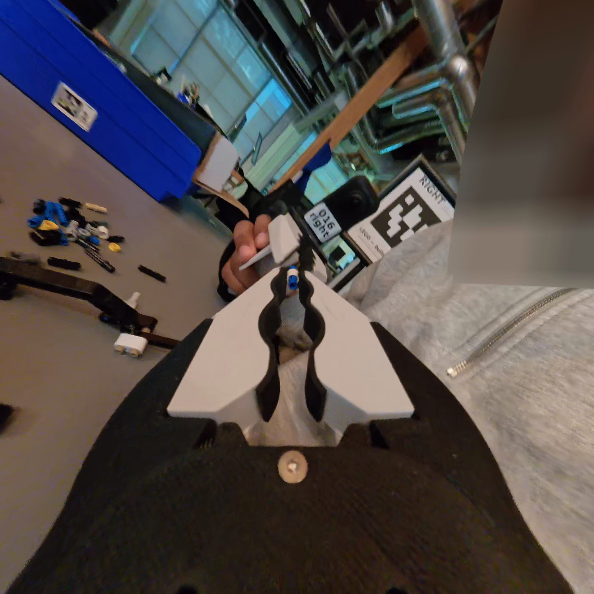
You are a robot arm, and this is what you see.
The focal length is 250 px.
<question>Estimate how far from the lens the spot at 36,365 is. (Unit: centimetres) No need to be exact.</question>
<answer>around 11 cm</answer>
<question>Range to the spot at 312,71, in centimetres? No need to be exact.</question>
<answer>around 422 cm</answer>
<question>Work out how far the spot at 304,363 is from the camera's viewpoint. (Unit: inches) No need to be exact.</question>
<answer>around 10 in</answer>
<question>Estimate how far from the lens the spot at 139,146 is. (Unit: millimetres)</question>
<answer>around 344 mm</answer>
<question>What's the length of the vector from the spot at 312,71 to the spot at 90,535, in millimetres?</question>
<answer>around 5693 mm</answer>
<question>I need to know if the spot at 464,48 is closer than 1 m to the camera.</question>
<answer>no</answer>
